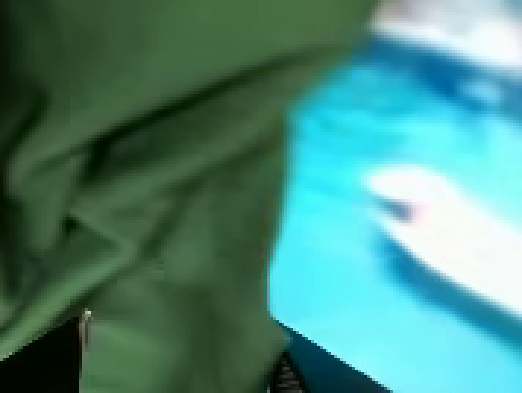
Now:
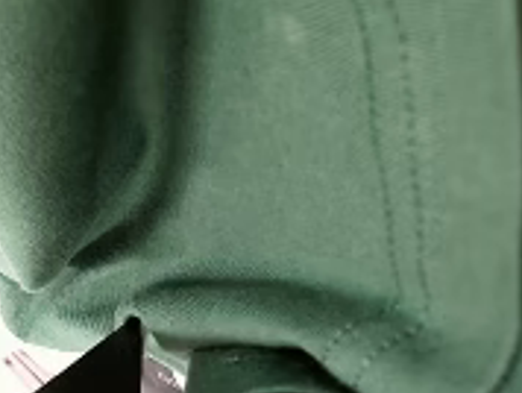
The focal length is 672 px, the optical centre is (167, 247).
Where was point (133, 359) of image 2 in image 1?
on the gripper
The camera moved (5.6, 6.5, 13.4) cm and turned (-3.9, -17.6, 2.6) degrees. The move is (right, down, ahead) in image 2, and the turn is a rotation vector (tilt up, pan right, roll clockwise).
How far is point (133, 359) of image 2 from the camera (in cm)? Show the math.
Same point in image 1: it moves with the camera, so can't triangulate
Depth by eye ≈ 14.0 cm
